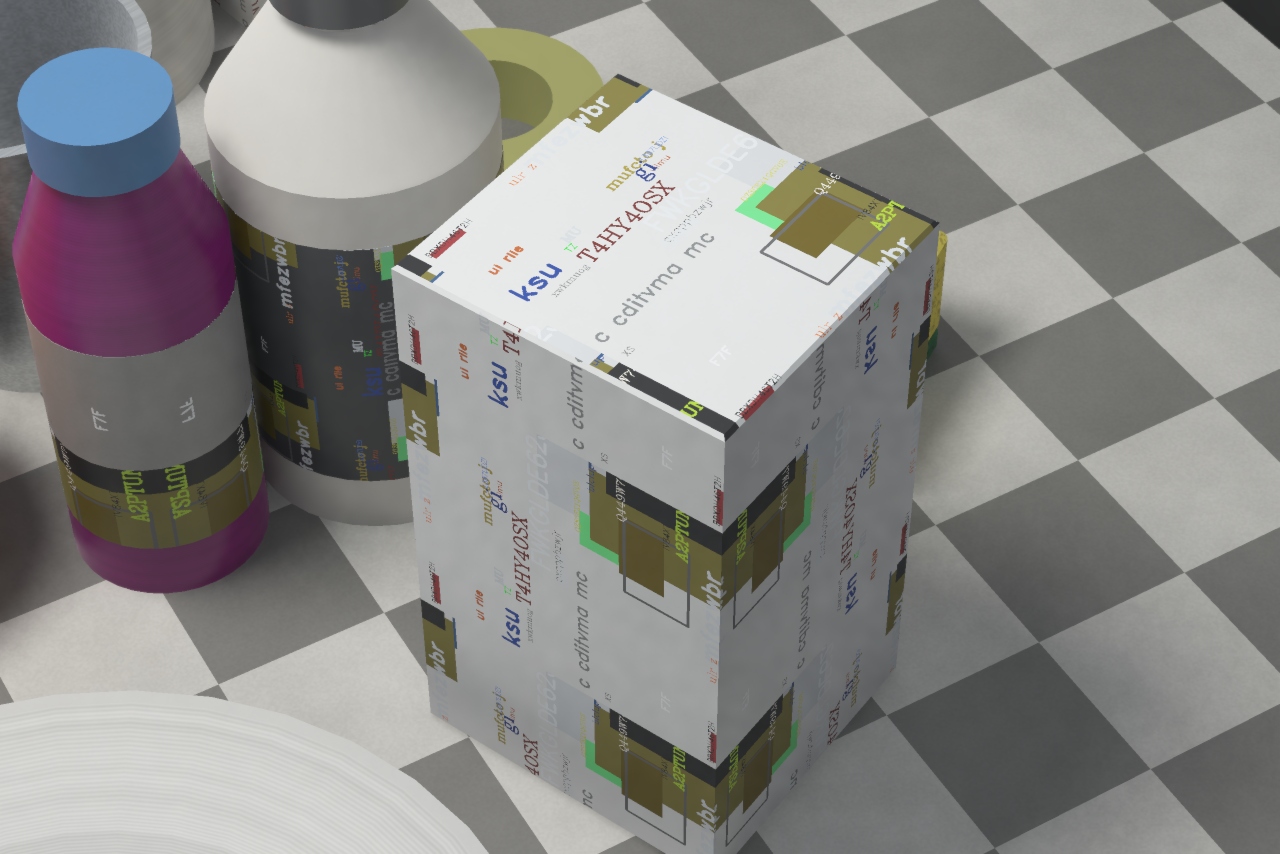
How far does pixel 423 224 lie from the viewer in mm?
579

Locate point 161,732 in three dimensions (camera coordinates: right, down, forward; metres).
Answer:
(-0.098, 0.062, 0.580)

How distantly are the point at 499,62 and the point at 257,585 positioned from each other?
16.9 cm

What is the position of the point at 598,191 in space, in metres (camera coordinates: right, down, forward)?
(-0.008, -0.043, 0.522)

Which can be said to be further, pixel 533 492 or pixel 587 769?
pixel 587 769

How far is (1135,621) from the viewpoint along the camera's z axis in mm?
619

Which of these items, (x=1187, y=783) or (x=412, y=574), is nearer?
(x=1187, y=783)

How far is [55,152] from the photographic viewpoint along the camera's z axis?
54.5cm

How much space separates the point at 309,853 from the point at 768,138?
0.25 m

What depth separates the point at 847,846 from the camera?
578mm

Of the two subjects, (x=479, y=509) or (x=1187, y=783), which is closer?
(x=479, y=509)

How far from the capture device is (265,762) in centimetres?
57.5

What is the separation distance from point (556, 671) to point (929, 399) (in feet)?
0.48

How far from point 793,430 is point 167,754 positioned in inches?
6.26

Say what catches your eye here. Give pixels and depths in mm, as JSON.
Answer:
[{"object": "bottle", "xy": [136, 328], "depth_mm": 568}]

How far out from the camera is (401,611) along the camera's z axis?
622 millimetres

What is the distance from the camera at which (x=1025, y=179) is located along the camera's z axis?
0.72 metres

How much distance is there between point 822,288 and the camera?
504 millimetres
